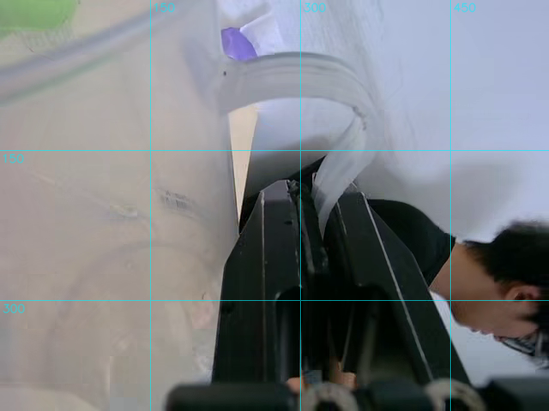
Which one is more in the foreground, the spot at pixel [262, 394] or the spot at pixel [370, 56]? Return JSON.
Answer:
{"answer": "spot at pixel [262, 394]"}
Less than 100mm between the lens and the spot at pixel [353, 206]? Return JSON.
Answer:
{"answer": true}
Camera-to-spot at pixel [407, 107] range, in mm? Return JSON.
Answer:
{"answer_mm": 715}
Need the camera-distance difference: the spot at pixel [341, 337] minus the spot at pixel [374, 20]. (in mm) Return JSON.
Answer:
{"answer_mm": -545}
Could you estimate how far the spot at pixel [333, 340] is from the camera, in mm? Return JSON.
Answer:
{"answer_mm": 65}
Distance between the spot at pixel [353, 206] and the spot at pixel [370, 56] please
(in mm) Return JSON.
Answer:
{"answer_mm": 676}
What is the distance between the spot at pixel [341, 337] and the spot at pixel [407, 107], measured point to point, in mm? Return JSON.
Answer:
{"answer_mm": 741}
